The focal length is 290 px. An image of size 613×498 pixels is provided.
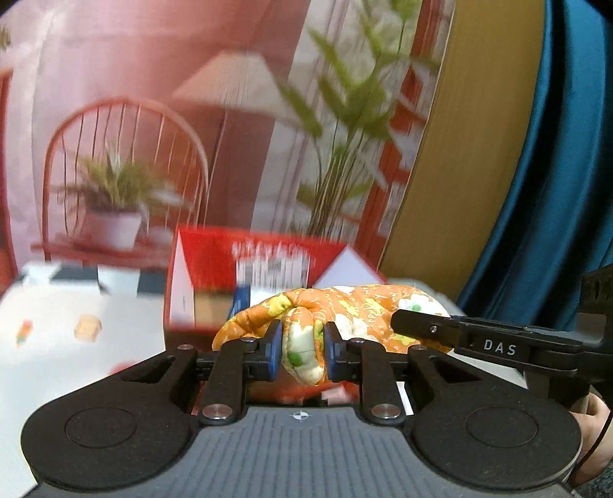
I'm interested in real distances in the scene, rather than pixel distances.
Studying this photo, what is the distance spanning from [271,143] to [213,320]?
0.363m

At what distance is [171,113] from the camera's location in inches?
18.10

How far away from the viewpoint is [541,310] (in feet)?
1.474

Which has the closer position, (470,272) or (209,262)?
(209,262)

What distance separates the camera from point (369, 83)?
0.534 m

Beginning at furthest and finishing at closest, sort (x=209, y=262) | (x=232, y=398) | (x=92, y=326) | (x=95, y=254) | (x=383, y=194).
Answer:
(x=383, y=194) > (x=95, y=254) > (x=209, y=262) > (x=92, y=326) > (x=232, y=398)

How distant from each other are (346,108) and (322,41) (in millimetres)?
160

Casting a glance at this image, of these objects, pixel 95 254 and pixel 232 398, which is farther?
pixel 95 254

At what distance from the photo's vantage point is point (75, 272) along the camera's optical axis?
0.409 meters

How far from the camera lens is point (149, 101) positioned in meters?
0.433

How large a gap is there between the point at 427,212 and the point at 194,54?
2.232 feet

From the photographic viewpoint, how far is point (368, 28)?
0.463 metres

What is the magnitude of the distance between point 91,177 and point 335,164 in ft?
1.746

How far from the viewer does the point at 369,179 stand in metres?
0.650

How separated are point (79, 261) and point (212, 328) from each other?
1.736 ft

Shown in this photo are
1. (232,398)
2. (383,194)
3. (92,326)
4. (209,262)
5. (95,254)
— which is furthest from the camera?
(383,194)

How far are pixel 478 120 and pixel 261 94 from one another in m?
0.597

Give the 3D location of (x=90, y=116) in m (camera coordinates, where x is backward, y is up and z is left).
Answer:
(-0.399, 0.278, 0.412)

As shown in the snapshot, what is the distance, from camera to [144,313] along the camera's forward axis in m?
0.382

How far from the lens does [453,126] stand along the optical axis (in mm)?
620

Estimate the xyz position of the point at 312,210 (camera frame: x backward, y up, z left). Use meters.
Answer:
(-0.651, 0.107, -0.030)

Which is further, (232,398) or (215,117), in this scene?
(215,117)

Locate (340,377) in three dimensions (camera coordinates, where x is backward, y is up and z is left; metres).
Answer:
(-0.099, -0.044, -0.015)
